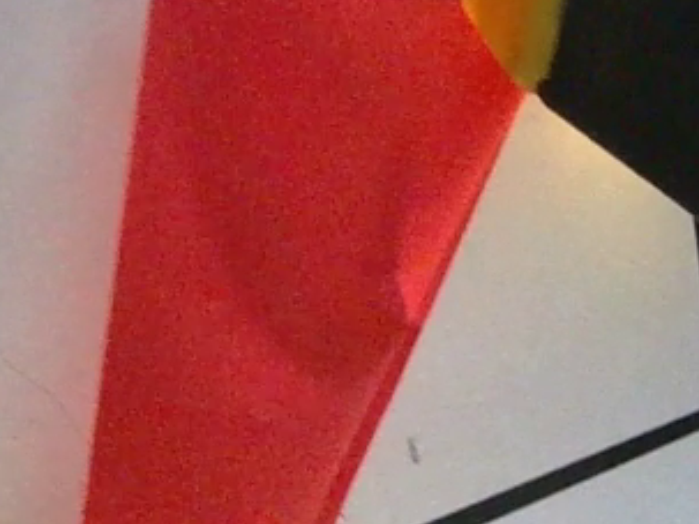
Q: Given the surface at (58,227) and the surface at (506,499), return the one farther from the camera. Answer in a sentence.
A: Out of the surface at (58,227) and the surface at (506,499), the one further from the camera is the surface at (506,499).
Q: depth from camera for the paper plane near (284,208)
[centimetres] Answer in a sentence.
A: The camera is separated from the paper plane near (284,208) by 13 cm.
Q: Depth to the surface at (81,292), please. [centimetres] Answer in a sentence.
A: The surface at (81,292) lies at roughly 11 cm from the camera.
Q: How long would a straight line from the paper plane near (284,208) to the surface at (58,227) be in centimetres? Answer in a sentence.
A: Taking depth into account, the paper plane near (284,208) and the surface at (58,227) are 3 cm apart.
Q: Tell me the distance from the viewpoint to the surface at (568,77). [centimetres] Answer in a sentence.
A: The range from the camera to the surface at (568,77) is 11 cm.
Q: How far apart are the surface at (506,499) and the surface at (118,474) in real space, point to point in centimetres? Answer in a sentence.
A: Taking depth into account, the surface at (506,499) and the surface at (118,474) are 7 cm apart.
